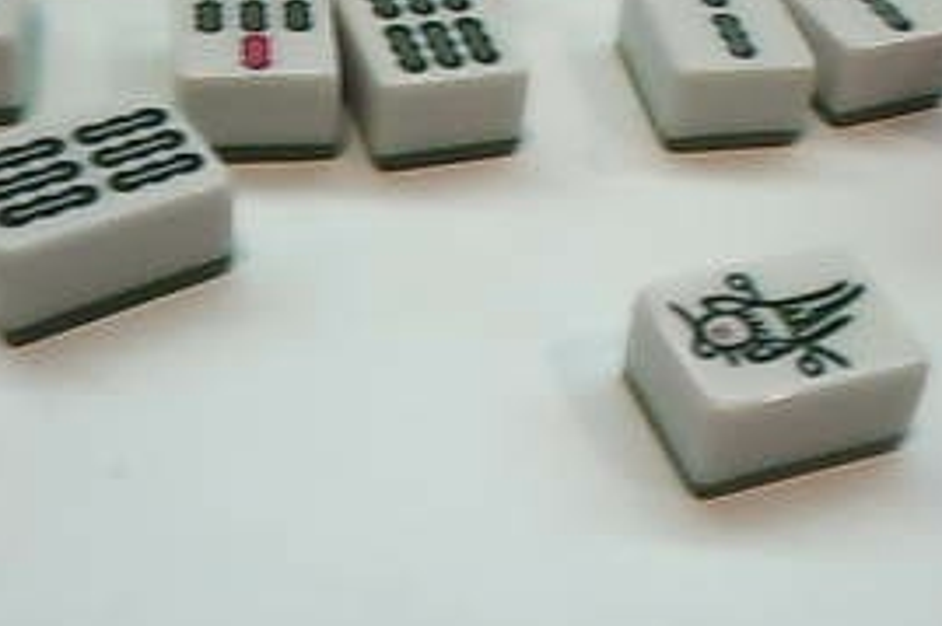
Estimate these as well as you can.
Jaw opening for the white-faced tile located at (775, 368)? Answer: 1.9 inches
